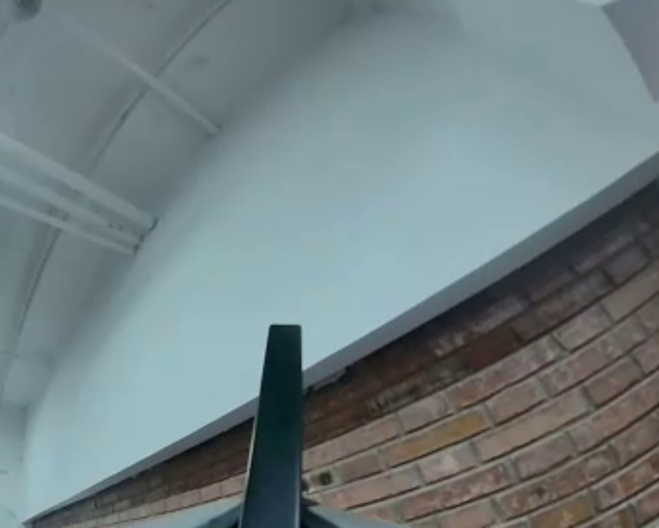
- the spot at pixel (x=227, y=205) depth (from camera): 1.188 meters
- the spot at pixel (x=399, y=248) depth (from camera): 0.653 meters
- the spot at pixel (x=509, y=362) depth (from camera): 0.544 meters
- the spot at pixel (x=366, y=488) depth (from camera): 0.524 meters
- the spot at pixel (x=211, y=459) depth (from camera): 0.751 meters
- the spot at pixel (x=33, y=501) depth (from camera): 1.228 meters
